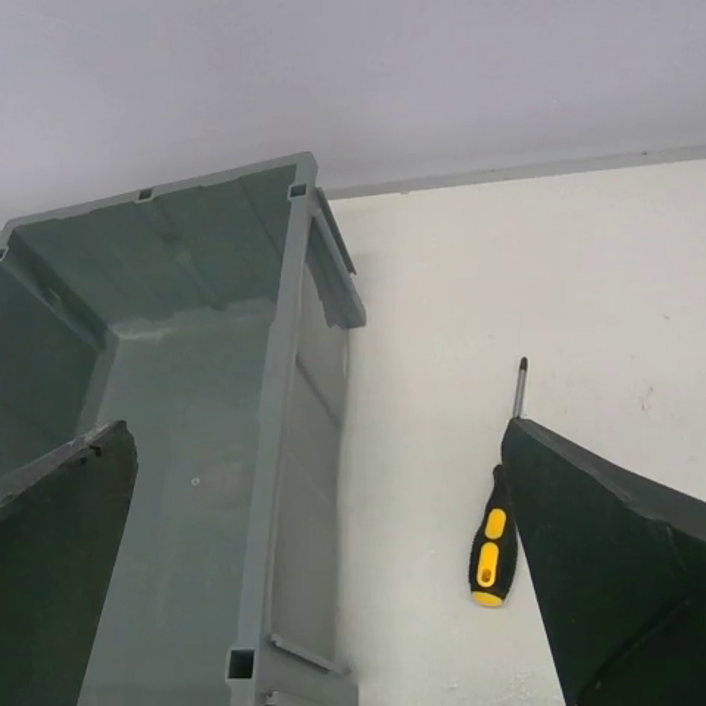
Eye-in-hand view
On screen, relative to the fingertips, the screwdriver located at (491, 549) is lower.
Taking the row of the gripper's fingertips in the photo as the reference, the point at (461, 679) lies below it.
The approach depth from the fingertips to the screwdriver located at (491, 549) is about 8.4 cm.
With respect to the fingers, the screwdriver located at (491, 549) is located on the right.
